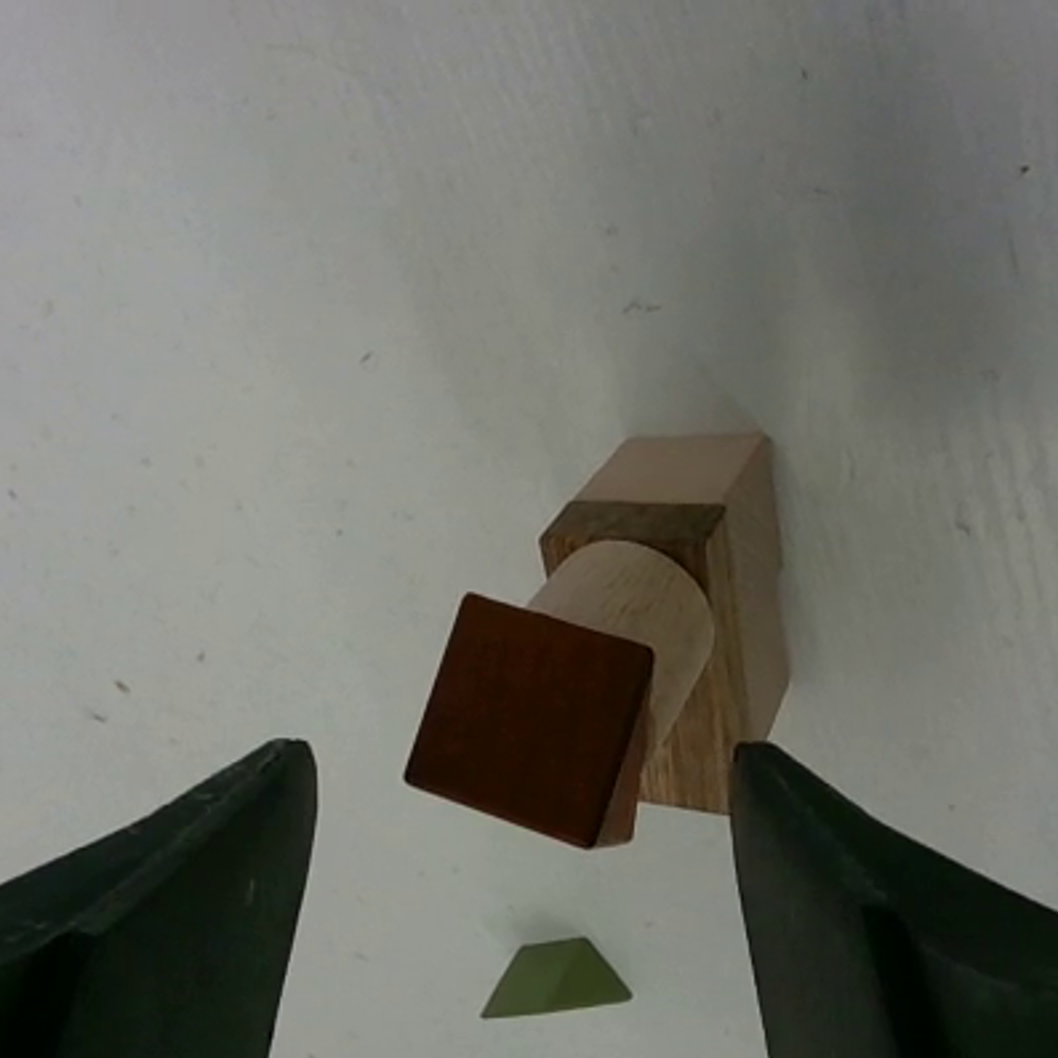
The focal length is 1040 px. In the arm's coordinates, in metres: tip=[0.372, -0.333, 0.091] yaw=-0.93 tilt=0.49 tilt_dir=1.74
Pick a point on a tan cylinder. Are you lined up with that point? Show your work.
Tan cylinder: at (614, 587)
Going straight down, the gripper lands at: (712, 534)
Offset right in the image ≈ 0.002 m
Offset up in the image ≈ 0.021 m, ignoring height (the point only appears below the landing spot because of the viewpoint)
Image right, in the arm's axes = (cos(yaw), sin(yaw)) = (cos(-0.93), sin(-0.93)) = (0.598, -0.802)
Image up, in the arm's axes = (-sin(yaw), cos(yaw)) = (0.802, 0.598)
Move = offset right * image right + offset up * image up = 0.002 * (0.598, -0.802) + 0.021 * (0.802, 0.598) = (0.018, 0.011) m
Goal = tip + move = (0.372, -0.333) + (0.018, 0.011) = (0.390, -0.322) m
Distance to move = sqrt(0.018^2 + 0.011^2) = 0.021 m
Lined up (within 0.02 m)? 0.021 >= 0.02, so no
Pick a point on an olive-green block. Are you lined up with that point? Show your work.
Olive-green block: at (560, 974)
Going straight down, the gripper lands at: (712, 534)
Offset right in the image ≈ -0.029 m
Offset up in the image ≈ -0.151 m
Image right, in the arm's axes = (cos(yaw), sin(yaw)) = (cos(-0.93), sin(-0.93)) = (0.598, -0.802)
Image up, in the arm's axes = (-sin(yaw), cos(yaw)) = (0.802, 0.598)
Move = offset right * image right + offset up * image up = -0.029 * (0.598, -0.802) + (-0.151) * (0.802, 0.598) = (-0.138, -0.067) m
Goal = tip + move = (0.372, -0.333) + (-0.138, -0.067) = (0.234, -0.400) m
Distance to move = sqrt((-0.138)^2 + (-0.067)^2) = 0.153 m
Lined up (within 0.02 m)? 0.153 >= 0.02, so no
